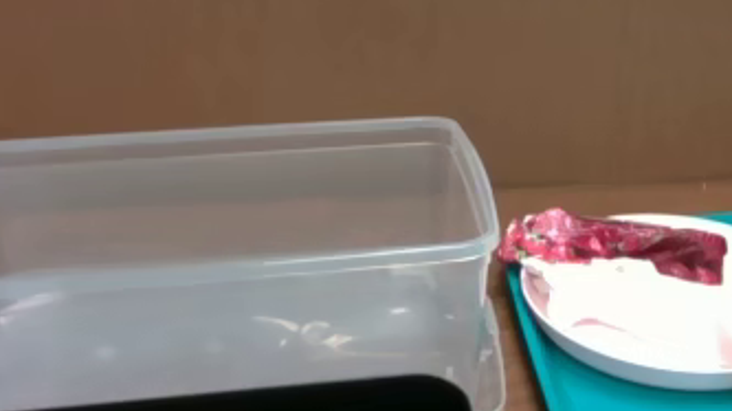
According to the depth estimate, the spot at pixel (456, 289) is 31 cm from the camera.
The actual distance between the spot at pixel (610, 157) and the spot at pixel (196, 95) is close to 34 cm.
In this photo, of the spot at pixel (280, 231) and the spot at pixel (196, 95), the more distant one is the spot at pixel (196, 95).
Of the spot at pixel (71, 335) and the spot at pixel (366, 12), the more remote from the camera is the spot at pixel (366, 12).
